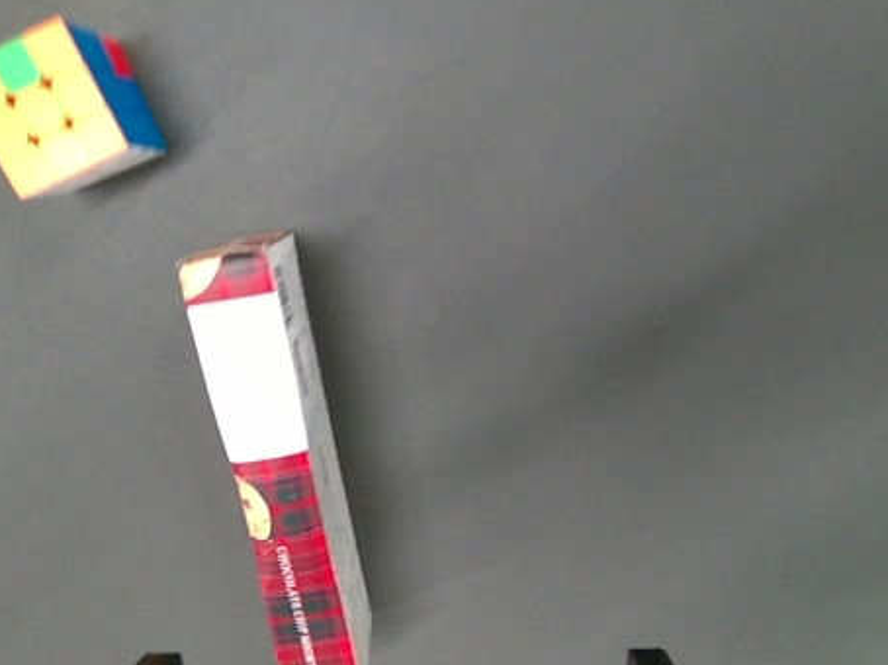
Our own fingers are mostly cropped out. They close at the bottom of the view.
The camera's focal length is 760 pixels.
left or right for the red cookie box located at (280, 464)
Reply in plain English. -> With respect to the fingers, the red cookie box located at (280, 464) is located on the left.
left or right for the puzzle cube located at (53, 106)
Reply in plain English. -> With respect to the fingers, the puzzle cube located at (53, 106) is located on the left.
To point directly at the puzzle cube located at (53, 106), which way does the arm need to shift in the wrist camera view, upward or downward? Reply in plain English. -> For the fingers to point right at the puzzle cube located at (53, 106), the wrist-cam view says move up.
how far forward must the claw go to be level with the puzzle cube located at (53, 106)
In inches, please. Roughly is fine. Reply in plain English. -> The along-axis distance from the fingertips to the puzzle cube located at (53, 106) works out to 8 in.
